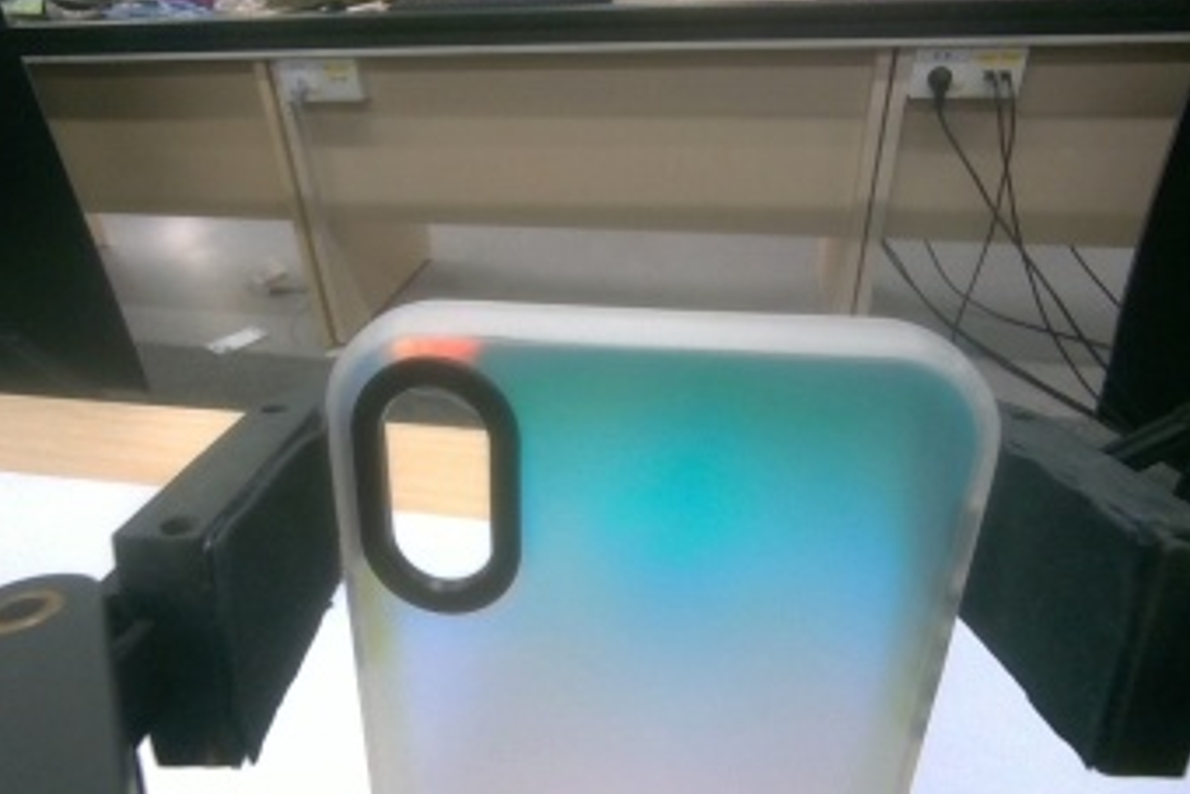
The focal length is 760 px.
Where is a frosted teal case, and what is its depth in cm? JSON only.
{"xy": [659, 568], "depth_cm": 8.2}
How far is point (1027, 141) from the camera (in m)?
1.307
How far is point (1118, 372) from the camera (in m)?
1.151
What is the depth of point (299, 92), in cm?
152.7
